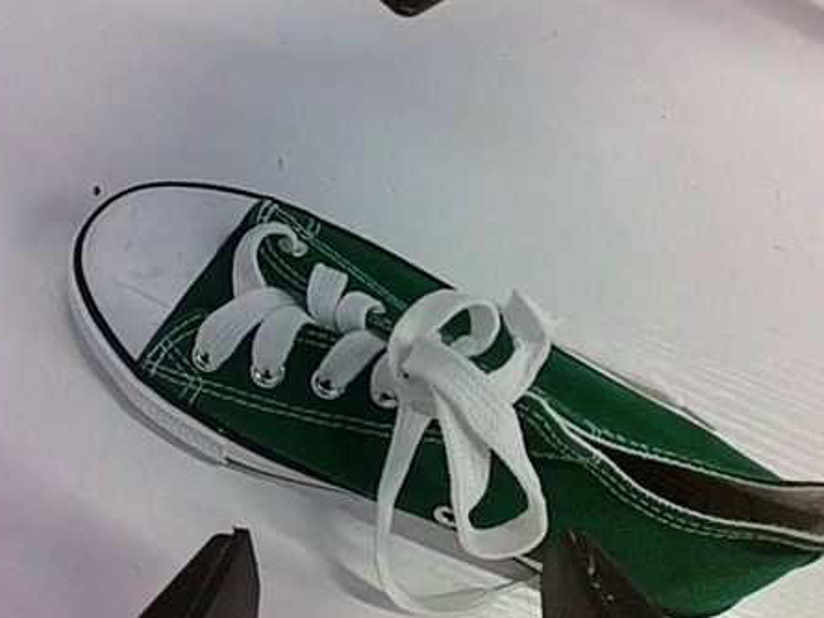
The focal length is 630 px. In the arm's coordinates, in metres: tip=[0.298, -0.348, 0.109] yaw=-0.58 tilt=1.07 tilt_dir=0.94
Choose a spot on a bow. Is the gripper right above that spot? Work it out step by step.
Bow: at (452, 363)
Going straight down, the gripper lands at: (378, 595)
Gap right in the image ~ 0.010 m
Gap up in the image ~ 0.043 m
Image right, in the arm's axes = (cos(yaw), sin(yaw)) = (cos(-0.58), sin(-0.58)) = (0.836, -0.548)
Image up, in the arm's axes = (-sin(yaw), cos(yaw)) = (0.548, 0.836)
Move = gap right * image right + gap up * image up = 0.010 * (0.836, -0.548) + 0.043 * (0.548, 0.836) = (0.032, 0.030) m
New position = tip + move = (0.298, -0.348) + (0.032, 0.030) = (0.330, -0.318) m
Length of the move = sqrt(0.032**2 + 0.030**2) = 0.044 m
Lined up (within 0.02 m)? 0.044 >= 0.02, so no
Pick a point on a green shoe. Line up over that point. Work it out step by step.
Green shoe: at (647, 448)
Going straight down, the gripper lands at: (378, 595)
Gap right in the image ~ 0.071 m
Gap up in the image ~ 0.034 m
Image right, in the arm's axes = (cos(yaw), sin(yaw)) = (cos(-0.58), sin(-0.58)) = (0.836, -0.548)
Image up, in the arm's axes = (-sin(yaw), cos(yaw)) = (0.548, 0.836)
Move = gap right * image right + gap up * image up = 0.071 * (0.836, -0.548) + 0.034 * (0.548, 0.836) = (0.078, -0.010) m
New position = tip + move = (0.298, -0.348) + (0.078, -0.010) = (0.376, -0.358) m
Length of the move = sqrt(0.078**2 + (-0.010)**2) = 0.079 m
Already lined up (within 0.02 m)? 0.079 >= 0.02, so no
